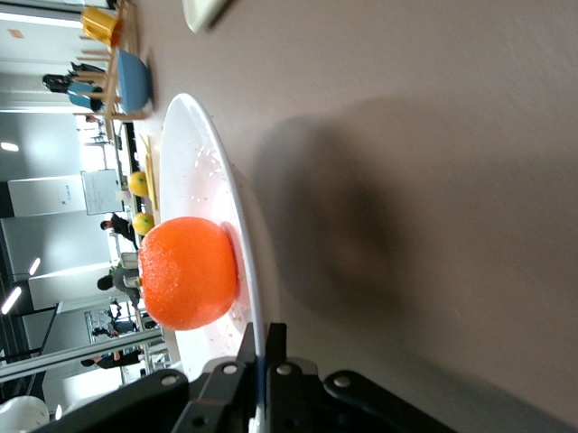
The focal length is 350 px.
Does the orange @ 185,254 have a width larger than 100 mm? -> No
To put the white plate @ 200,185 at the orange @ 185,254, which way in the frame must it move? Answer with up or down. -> Down
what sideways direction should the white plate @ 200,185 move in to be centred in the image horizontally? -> Right
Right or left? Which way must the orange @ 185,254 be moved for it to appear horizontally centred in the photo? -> Right
